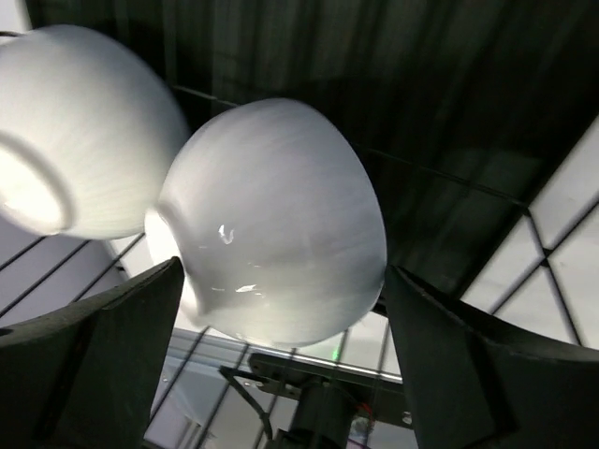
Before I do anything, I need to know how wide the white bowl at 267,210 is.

The real width of the white bowl at 267,210 is roughly 3.0 in.

